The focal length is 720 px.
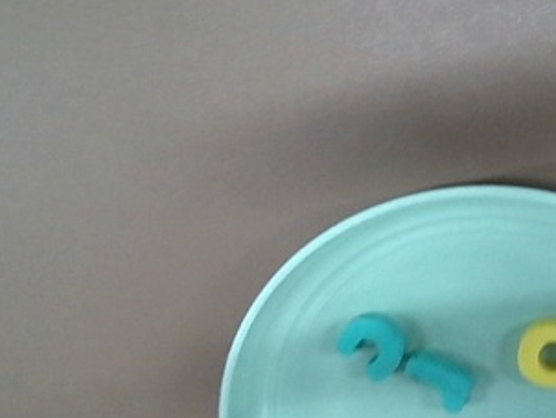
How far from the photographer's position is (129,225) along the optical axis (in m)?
0.282

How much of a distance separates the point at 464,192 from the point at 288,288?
69 mm

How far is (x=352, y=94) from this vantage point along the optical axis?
24.5cm

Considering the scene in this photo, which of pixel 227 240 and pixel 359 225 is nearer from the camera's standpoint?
pixel 359 225

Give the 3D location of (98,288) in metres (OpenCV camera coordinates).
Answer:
(-0.069, 0.031, 0.292)

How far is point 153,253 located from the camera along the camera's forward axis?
28.1 centimetres

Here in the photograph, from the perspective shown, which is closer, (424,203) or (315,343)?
(424,203)

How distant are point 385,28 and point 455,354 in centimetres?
11.5

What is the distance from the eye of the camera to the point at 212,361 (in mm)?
285

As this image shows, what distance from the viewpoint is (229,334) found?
280mm

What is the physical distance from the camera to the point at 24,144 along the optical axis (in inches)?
11.31

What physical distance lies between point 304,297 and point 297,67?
7.9 cm

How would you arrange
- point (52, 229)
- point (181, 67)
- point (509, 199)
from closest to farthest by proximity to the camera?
point (509, 199)
point (181, 67)
point (52, 229)

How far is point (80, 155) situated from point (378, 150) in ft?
0.368

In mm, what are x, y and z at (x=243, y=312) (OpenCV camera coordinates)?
(-12, 39, 276)

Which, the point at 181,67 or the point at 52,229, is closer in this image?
the point at 181,67

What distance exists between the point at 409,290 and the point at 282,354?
51mm

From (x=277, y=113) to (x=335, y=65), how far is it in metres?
0.027

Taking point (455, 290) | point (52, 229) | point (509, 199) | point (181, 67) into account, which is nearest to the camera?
point (509, 199)

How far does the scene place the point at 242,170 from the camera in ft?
0.863

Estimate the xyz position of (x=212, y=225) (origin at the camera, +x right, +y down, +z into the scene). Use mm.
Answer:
(-23, 7, 272)

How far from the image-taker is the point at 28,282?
0.989ft

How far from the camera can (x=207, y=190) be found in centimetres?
26.9
